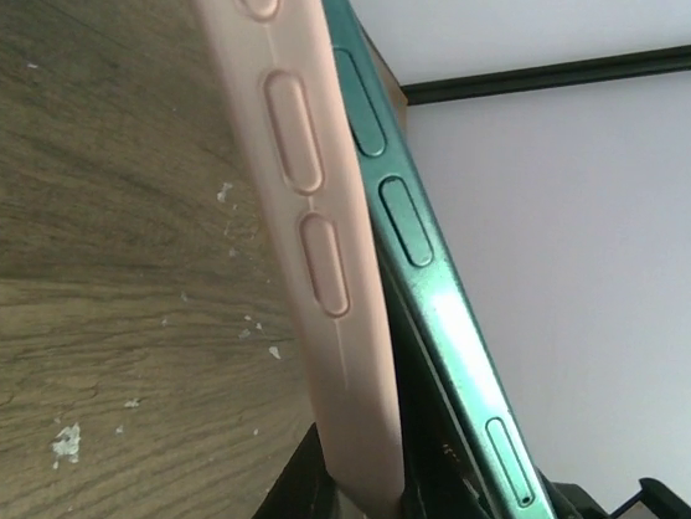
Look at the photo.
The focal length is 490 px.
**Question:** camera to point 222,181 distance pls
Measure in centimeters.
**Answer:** Close to 37.4 cm.

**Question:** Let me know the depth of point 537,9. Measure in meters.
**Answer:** 0.657 m from the camera.

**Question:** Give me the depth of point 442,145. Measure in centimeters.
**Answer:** Approximately 88.7 cm.

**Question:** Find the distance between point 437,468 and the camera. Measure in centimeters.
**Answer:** Roughly 6.8 cm from the viewpoint.

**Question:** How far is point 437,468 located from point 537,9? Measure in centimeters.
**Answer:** Looks like 74.0 cm.

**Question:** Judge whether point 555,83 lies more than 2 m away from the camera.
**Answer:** no

